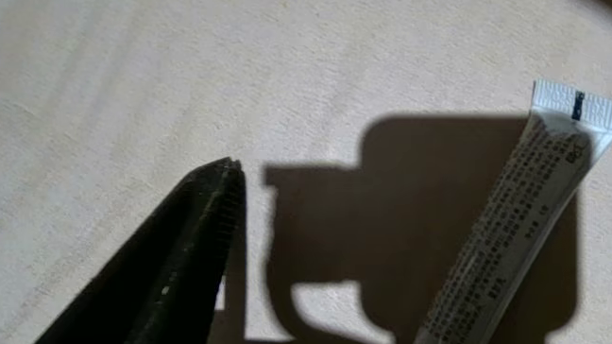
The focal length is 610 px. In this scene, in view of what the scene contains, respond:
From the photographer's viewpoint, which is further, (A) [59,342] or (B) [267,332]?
(B) [267,332]

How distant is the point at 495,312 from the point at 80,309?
69 millimetres

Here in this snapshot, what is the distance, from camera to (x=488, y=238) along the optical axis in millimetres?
108

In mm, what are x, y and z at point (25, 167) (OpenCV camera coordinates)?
(-54, -1, 128)

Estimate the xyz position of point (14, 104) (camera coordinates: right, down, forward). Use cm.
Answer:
(-5.6, -1.3, 12.9)

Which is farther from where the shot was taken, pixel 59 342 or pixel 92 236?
pixel 92 236

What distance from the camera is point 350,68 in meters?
0.118

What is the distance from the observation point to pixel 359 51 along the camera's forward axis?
0.386ft

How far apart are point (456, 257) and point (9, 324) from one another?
8.9 centimetres

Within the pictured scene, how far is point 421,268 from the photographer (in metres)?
0.113

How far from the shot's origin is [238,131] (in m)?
0.121

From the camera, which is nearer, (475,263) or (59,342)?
(59,342)

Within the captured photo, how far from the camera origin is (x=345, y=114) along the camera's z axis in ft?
0.385

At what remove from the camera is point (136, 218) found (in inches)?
4.89

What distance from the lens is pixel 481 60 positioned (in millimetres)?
113

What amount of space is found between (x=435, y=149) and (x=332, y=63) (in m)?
0.026

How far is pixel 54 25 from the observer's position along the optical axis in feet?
0.423

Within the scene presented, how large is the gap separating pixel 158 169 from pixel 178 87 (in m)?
0.016

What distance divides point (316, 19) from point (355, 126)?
0.022m

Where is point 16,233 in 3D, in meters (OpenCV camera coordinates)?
(-0.056, 0.012, 0.128)

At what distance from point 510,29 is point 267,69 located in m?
0.047
